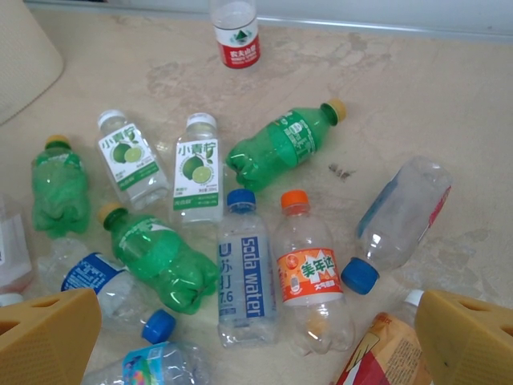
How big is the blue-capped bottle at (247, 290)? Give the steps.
True span ≈ 15.8 cm
Edge pixels: (247, 190), (247, 345)
Span in pixels = 345 − 190 = 155 px
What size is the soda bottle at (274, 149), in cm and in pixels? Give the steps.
True span ≈ 15.9 cm
Edge pixels: (237, 174), (343, 104)
Span in pixels = √((343 − 237)² + (174 − 104)²) = 127 px
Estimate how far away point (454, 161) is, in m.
0.382
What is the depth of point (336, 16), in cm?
60.0
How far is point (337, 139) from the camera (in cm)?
41.9
